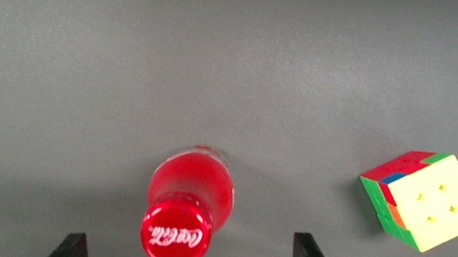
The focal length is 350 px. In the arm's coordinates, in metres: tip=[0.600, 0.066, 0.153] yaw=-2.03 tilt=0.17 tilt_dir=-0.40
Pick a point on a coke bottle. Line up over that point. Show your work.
Coke bottle: at (183, 213)
Spot straight below the gripper: (186, 239)
Offset right in the picture ≈ 0.001 m
Offset up in the picture ≈ 0.015 m
Picture right, in the arm's axes = (cos(yaw), sin(yaw)) = (cos(-2.03), sin(-2.03)) = (-0.443, -0.896)
Picture up, in the arm's axes = (-sin(yaw), cos(yaw)) = (0.896, -0.443)
Move = offset right · picture right + offset up · picture up = 0.001 · (-0.443, -0.896) + 0.015 · (0.896, -0.443) = (0.013, -0.008) m
Goal = tip + move = (0.600, 0.066) + (0.013, -0.008) = (0.613, 0.058) m
Length of the move = √(0.013² + (-0.008)²) = 0.015 m
Lined up to begin with (within 0.02 m)? 0.015 < 0.02, so yes
